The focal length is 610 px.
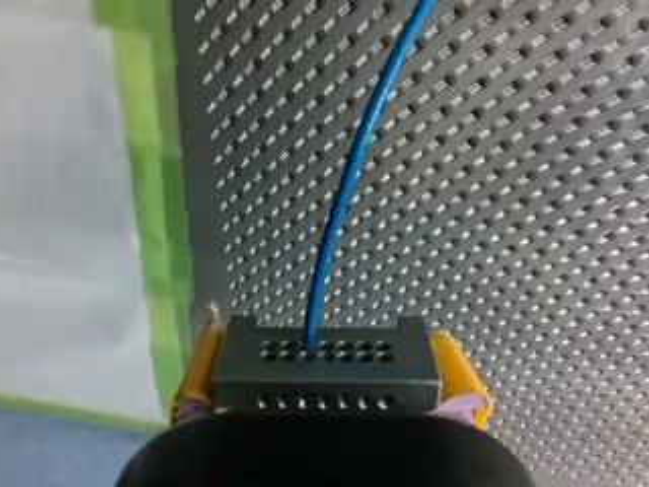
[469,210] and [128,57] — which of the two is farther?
[469,210]

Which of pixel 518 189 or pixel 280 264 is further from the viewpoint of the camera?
pixel 280 264

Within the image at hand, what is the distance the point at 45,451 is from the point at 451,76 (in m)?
0.648

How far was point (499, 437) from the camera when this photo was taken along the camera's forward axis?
563mm

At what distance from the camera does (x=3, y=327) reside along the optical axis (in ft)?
2.038

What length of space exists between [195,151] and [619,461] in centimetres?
46.1

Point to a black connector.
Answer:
(327, 366)

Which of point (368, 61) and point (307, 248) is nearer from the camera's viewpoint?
point (368, 61)

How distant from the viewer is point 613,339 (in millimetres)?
472

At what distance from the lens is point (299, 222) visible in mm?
457

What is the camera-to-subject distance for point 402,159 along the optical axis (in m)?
0.413

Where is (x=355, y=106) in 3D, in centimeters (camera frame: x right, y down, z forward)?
(2.0, -8.8, 39.6)

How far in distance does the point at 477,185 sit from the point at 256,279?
0.192 metres

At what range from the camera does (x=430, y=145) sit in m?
0.403

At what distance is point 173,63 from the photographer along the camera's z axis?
0.400 metres

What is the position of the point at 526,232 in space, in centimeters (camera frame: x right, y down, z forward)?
(14.1, -0.8, 42.9)

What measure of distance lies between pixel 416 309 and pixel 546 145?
165 mm

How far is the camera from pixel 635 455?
54.6 centimetres
